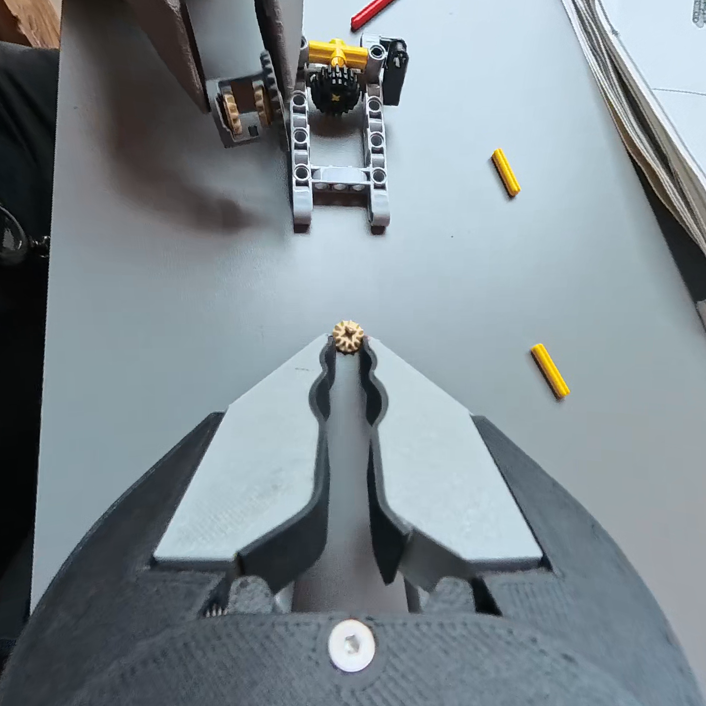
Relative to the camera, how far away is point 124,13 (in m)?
0.184

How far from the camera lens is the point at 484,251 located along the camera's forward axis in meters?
0.177

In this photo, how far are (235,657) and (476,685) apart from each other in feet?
0.097

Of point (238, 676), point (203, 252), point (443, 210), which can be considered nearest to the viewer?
point (238, 676)

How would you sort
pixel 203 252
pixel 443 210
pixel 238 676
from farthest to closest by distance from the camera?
1. pixel 443 210
2. pixel 203 252
3. pixel 238 676

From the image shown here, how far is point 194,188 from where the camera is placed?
165mm

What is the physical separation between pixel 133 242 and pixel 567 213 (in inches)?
7.52

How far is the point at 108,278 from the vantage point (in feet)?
0.489

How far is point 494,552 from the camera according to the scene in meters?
0.063

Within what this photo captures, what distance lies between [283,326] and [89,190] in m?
0.093

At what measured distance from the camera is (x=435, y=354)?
0.524ft

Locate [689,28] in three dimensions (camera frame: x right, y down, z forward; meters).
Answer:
(0.188, -0.180, 0.233)

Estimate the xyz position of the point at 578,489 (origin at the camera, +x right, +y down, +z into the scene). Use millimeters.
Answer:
(89, 55, 152)

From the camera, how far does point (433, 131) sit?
7.55 inches

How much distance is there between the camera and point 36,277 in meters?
0.188

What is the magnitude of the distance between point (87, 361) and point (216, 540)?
0.353ft

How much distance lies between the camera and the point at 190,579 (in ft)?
0.193

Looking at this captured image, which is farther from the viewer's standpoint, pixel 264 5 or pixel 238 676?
pixel 264 5

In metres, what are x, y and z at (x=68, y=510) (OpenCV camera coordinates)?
(-0.093, 0.052, 0.124)

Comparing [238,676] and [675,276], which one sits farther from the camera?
[675,276]

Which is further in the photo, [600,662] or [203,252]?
[203,252]

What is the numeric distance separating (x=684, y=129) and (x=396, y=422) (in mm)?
224

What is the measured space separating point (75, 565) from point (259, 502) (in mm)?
30
